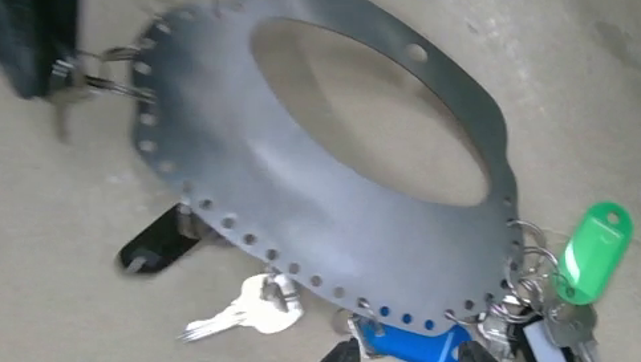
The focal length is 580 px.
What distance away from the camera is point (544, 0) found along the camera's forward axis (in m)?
0.260

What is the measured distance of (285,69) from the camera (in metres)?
0.274

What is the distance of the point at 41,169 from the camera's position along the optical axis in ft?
0.934

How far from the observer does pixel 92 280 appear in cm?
27.0

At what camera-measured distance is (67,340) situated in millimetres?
266

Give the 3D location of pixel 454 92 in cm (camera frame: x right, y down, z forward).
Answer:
(5.9, -3.9, 25.2)

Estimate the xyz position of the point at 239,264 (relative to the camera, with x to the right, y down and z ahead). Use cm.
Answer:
(-3.5, 3.7, 25.9)

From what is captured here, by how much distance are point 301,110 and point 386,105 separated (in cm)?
3.8

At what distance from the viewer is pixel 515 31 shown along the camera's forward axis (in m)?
0.259

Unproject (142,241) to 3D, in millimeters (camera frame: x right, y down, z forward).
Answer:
(-76, 27, 265)

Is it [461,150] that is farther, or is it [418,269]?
[461,150]

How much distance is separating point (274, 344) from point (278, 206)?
2.85 inches

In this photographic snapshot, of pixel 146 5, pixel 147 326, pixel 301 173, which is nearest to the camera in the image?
pixel 301 173

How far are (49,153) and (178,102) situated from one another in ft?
0.322

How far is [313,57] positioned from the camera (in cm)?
27.3

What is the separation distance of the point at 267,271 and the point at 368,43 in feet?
0.358

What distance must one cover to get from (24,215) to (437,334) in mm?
192

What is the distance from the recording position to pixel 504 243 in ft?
0.765

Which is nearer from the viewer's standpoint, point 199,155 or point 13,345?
point 199,155

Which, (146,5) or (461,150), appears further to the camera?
(146,5)

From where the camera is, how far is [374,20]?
259mm

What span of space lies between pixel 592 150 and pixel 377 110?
98 mm

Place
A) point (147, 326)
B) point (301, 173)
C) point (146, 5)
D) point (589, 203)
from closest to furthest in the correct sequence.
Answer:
point (301, 173), point (589, 203), point (147, 326), point (146, 5)
